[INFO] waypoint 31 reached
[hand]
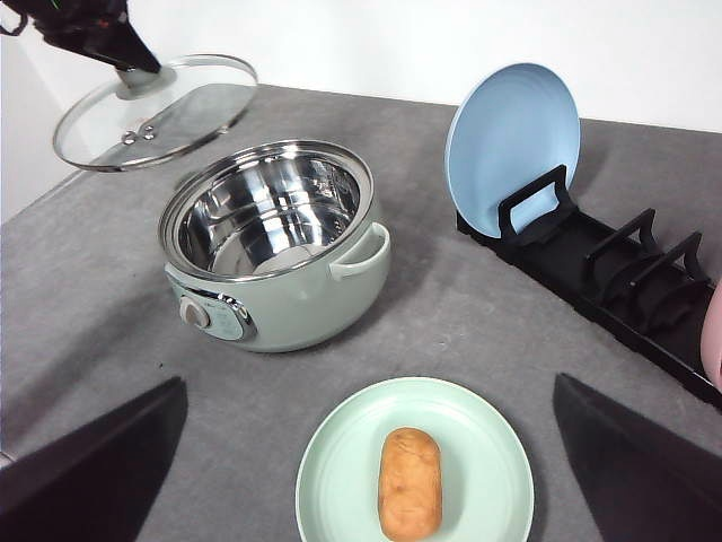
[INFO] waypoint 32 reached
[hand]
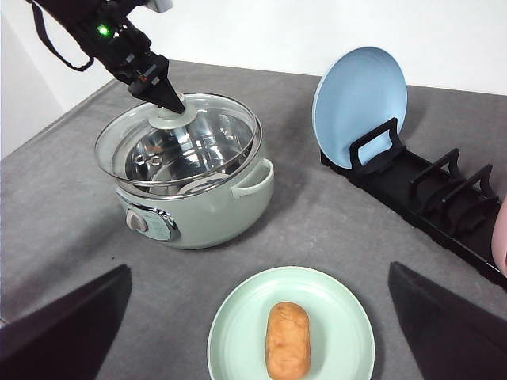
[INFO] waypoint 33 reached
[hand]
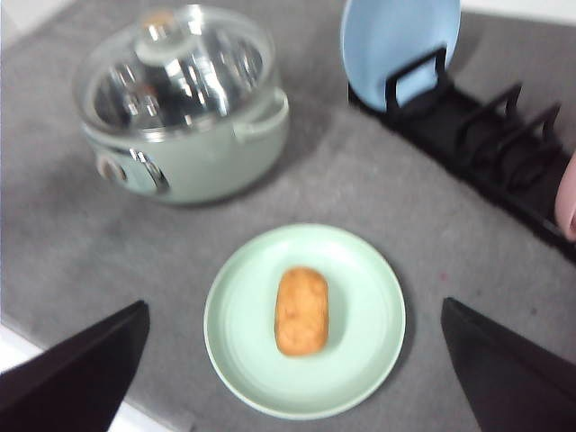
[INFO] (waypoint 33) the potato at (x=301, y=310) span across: 4.9 centimeters.
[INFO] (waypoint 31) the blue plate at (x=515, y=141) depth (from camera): 62.0 centimeters.
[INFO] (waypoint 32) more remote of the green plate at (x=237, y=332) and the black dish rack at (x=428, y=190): The black dish rack.
